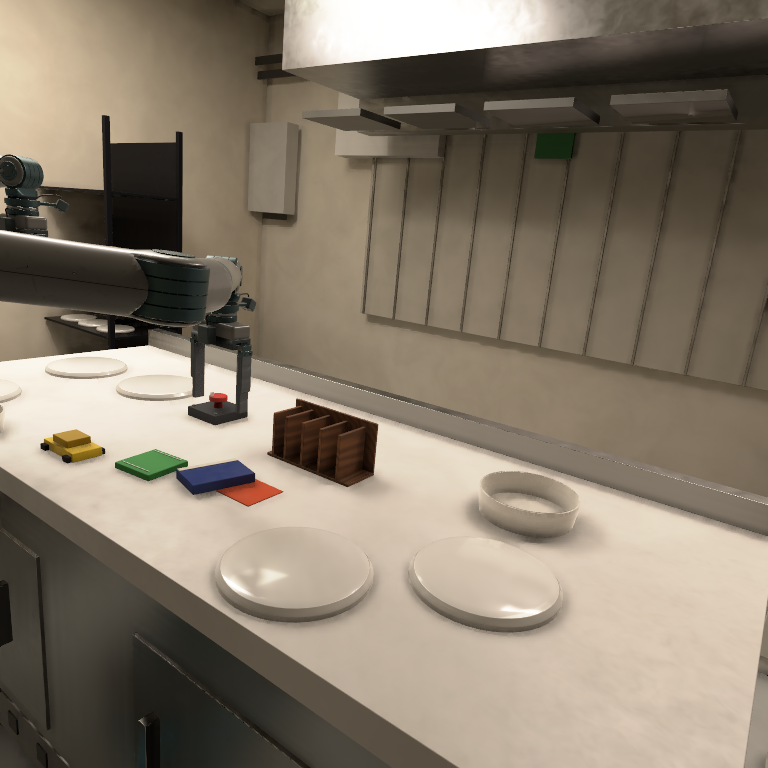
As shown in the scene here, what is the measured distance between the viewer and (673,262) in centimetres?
327.7

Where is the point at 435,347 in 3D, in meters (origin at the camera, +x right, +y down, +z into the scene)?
(0.383, -0.271, 4.368)

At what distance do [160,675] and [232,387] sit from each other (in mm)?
1077

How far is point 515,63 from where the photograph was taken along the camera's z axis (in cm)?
276.3

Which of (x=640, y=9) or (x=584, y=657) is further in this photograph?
(x=640, y=9)

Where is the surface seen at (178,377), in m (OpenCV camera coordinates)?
(-0.698, -0.022, 1.994)

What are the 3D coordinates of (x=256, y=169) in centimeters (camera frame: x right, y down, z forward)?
(-106.6, -179.3, 491.1)

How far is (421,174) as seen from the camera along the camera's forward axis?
4115mm

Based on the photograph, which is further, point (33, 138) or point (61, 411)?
point (33, 138)

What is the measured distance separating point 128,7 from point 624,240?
3.54 metres

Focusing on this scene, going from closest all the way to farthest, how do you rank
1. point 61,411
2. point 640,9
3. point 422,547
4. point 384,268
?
1. point 422,547
2. point 61,411
3. point 640,9
4. point 384,268

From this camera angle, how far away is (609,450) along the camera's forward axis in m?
3.73

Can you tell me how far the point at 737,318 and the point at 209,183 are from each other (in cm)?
384.2

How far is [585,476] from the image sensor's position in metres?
1.49

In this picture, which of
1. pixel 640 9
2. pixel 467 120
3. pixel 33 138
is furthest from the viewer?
pixel 33 138

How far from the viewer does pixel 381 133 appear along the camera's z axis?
3.84m

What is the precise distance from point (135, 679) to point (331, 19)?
3.11m

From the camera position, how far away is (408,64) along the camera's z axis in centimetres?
294.1

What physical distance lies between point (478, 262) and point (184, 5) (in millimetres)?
2810

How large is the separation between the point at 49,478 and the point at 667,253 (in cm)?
321.2

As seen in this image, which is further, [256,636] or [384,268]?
[384,268]

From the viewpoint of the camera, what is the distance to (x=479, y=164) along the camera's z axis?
385.4cm

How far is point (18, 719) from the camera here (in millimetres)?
1565
